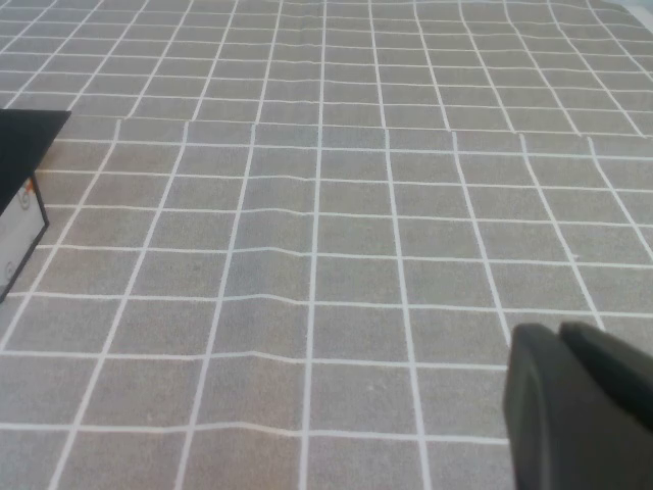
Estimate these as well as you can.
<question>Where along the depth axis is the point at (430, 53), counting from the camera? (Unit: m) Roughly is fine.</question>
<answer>~0.59 m</answer>
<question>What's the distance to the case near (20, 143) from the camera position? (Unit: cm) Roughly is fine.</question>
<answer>~35 cm</answer>
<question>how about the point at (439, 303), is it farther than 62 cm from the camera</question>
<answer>no</answer>
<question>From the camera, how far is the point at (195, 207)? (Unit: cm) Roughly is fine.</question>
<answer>~38 cm</answer>
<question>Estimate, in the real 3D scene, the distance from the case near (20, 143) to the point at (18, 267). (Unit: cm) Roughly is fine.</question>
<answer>~7 cm</answer>
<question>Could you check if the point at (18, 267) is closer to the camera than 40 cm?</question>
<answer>yes</answer>
